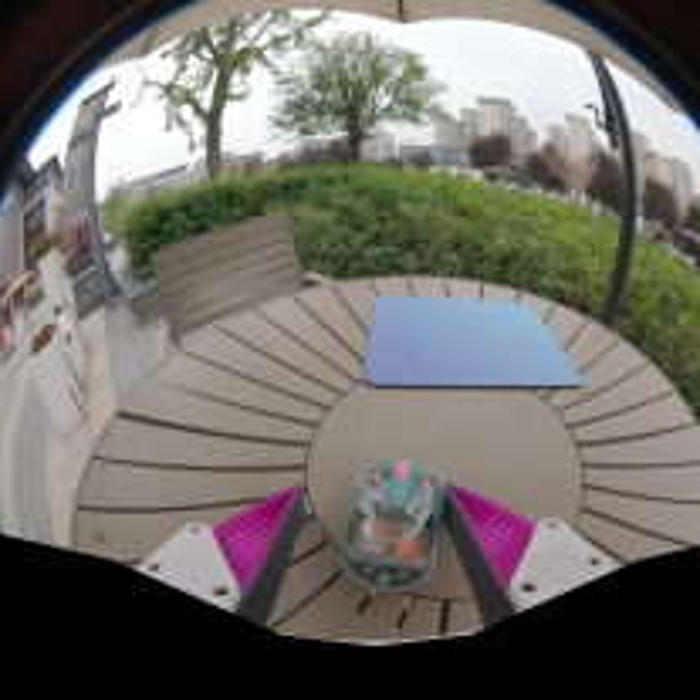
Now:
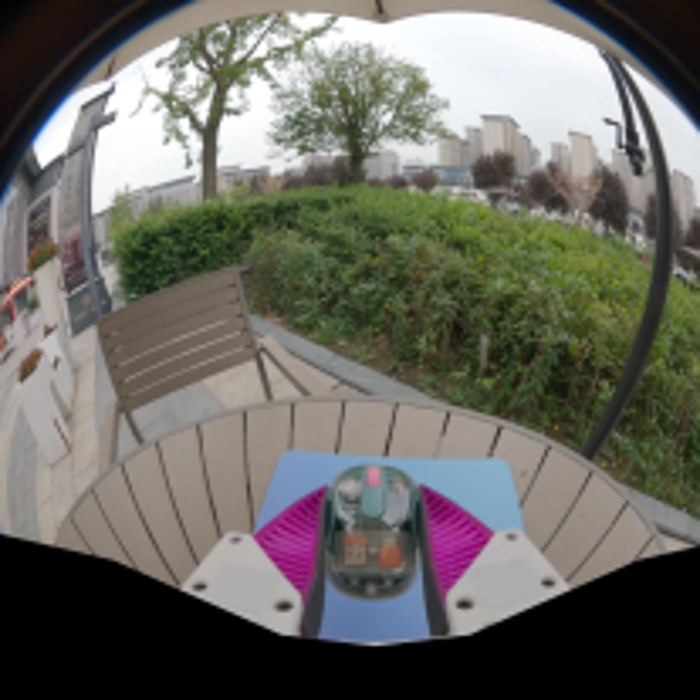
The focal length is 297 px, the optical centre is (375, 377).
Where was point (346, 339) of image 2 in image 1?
hidden
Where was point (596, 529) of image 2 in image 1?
[601, 347]
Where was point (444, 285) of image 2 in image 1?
[451, 245]
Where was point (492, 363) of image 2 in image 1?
hidden
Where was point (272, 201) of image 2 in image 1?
[278, 178]
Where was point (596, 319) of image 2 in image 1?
[588, 270]
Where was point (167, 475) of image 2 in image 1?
[270, 321]
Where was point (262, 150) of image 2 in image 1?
[262, 133]
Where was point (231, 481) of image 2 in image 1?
[335, 315]
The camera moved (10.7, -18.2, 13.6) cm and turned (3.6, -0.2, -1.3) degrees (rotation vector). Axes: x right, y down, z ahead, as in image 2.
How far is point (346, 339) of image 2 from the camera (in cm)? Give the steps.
In image 1: hidden, so can't triangulate
Depth ~ 205.9 cm
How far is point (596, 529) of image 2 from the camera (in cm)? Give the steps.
In image 1: (601, 347)
Lens distortion: too large to triangulate
Depth ~ 21.8 cm
